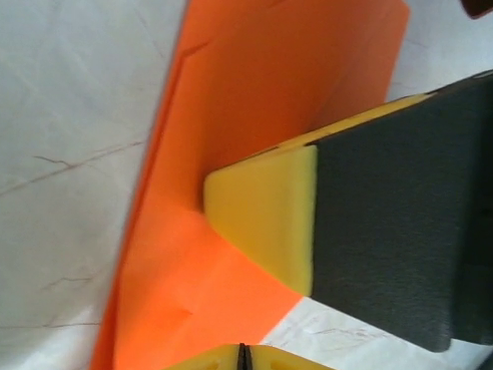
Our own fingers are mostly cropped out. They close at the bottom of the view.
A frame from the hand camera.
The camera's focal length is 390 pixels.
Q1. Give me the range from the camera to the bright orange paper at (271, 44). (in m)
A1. 0.116

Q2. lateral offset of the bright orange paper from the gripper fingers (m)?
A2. 0.008 to the right

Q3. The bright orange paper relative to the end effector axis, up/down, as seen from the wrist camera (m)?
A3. 0.067 up

